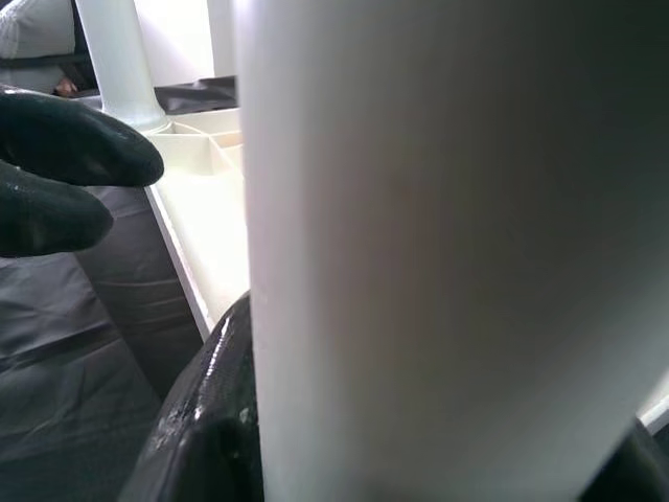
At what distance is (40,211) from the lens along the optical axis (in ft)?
0.341

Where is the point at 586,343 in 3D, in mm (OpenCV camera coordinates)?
(31, 12, 52)

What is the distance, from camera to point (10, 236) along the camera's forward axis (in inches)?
4.00

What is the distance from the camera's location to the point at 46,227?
10.6 cm

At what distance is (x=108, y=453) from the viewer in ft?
0.463

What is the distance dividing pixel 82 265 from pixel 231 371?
20.3 centimetres

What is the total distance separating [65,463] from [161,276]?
103mm

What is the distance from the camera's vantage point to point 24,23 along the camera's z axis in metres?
0.854

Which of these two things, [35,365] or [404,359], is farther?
[35,365]

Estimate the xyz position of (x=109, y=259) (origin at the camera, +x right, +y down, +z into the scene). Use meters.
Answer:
(-0.125, 0.006, 0.232)

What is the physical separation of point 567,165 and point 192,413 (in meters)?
0.057

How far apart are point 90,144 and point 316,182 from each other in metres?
0.133

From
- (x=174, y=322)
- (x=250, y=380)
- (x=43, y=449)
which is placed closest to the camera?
(x=250, y=380)

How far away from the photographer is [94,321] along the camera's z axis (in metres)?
0.193

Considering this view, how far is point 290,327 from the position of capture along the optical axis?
56mm

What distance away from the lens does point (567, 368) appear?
0.053 meters

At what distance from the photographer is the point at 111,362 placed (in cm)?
17.4

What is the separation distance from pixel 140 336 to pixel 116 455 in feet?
0.191

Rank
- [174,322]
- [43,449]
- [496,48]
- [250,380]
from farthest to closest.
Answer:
[174,322] → [43,449] → [250,380] → [496,48]

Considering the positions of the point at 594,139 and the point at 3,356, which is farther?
the point at 3,356

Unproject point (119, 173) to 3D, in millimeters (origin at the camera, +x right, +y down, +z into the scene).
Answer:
(-81, -28, 157)

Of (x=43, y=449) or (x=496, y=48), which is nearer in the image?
(x=496, y=48)

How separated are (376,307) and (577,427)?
1.38 inches
